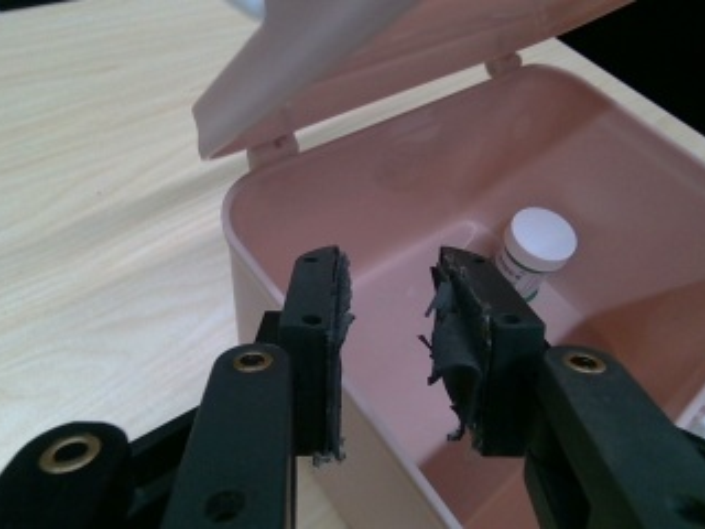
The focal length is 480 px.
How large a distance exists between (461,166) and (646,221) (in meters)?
0.109

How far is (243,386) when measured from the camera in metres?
0.065

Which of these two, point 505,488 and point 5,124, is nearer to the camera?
point 505,488

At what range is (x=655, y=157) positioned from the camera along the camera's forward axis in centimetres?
24.6

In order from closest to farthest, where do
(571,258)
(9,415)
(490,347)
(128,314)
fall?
(490,347)
(9,415)
(128,314)
(571,258)

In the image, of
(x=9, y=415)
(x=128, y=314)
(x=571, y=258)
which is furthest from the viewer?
(x=571, y=258)

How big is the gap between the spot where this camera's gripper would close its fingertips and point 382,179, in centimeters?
15.2

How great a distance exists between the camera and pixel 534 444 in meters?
0.076

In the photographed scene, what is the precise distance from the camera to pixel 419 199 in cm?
30.2

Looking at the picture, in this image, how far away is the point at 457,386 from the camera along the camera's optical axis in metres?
0.082

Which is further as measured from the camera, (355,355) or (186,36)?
(186,36)

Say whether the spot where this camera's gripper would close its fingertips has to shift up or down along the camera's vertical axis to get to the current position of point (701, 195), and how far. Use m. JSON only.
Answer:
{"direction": "up", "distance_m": 0.042}

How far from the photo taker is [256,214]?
200mm

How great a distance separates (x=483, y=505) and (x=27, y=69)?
0.453 meters

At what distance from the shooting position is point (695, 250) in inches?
9.79

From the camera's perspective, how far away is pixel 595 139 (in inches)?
10.45

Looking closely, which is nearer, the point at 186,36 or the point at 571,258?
the point at 571,258

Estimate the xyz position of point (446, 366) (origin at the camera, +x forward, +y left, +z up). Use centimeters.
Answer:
(8.2, -1.6, -1.7)

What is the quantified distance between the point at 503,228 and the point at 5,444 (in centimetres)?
31.9

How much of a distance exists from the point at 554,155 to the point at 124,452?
28.9 centimetres

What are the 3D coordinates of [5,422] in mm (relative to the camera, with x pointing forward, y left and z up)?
(230, 170, -77)

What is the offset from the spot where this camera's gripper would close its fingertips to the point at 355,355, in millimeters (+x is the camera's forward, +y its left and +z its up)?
(167, 7, -46)

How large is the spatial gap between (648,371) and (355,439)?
0.220 meters

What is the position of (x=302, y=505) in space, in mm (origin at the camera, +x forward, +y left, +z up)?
(230, 24, -117)

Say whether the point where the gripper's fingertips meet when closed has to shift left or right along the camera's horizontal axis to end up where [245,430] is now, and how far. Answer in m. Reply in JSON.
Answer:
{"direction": "left", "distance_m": 0.021}

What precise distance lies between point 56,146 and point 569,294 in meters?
0.372

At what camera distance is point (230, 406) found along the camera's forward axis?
0.061m
